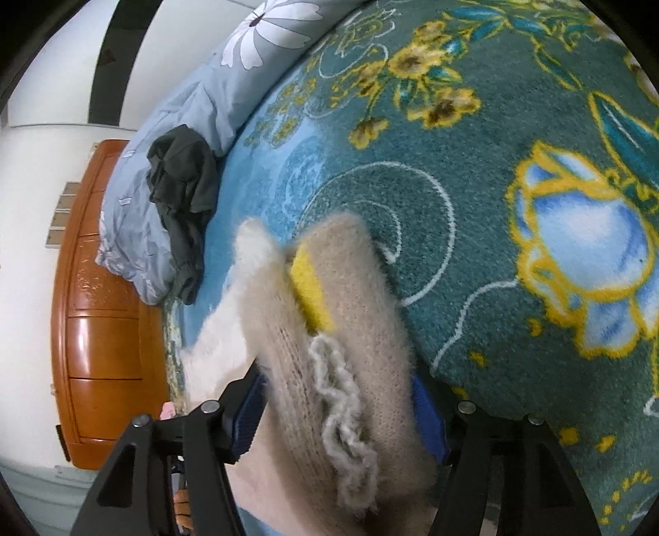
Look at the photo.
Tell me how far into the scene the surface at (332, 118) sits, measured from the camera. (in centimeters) 17.2 centimeters
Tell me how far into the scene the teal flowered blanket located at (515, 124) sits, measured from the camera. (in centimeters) 7.5 centimeters
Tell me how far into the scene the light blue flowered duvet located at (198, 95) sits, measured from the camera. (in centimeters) 30.8 centimeters
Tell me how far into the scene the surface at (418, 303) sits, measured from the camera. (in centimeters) 11.7 centimeters
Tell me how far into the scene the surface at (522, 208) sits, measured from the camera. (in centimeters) 7.9 centimeters
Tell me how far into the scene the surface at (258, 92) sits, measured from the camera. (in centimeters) 27.2 centimeters
